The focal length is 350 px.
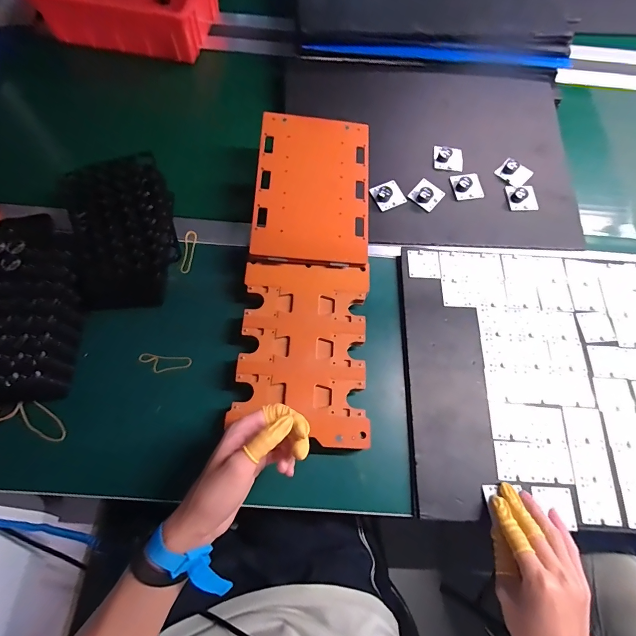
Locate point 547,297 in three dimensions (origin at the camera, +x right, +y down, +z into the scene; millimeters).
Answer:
(333, -29, 507)

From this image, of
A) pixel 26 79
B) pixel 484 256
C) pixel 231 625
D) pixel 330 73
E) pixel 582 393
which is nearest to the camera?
pixel 231 625

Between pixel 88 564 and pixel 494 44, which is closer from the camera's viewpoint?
pixel 88 564

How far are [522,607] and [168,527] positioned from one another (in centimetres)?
34.0

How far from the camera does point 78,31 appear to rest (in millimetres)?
608

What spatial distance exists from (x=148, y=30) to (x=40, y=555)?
83.8 cm

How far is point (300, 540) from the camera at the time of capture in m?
0.436

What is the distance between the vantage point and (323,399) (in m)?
0.421

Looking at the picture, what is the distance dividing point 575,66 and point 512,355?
22.09 inches

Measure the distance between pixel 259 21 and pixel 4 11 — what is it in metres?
0.478

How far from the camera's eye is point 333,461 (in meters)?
0.425

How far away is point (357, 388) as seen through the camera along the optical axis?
431 millimetres

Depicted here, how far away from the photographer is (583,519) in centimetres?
40.8

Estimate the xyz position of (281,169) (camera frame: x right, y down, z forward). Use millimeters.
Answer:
(-52, -210, 496)

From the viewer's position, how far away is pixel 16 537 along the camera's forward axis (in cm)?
47.4

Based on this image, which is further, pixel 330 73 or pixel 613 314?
pixel 330 73

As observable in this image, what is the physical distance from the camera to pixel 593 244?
1.828 feet

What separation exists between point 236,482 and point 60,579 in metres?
0.476

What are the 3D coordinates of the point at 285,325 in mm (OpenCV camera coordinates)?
(-42, 9, 455)

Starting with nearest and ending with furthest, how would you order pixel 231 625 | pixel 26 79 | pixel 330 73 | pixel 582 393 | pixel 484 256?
pixel 231 625 → pixel 582 393 → pixel 484 256 → pixel 330 73 → pixel 26 79

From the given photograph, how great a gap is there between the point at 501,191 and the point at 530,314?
0.695 ft

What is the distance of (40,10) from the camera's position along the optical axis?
57.3 centimetres

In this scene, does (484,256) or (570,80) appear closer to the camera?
(484,256)
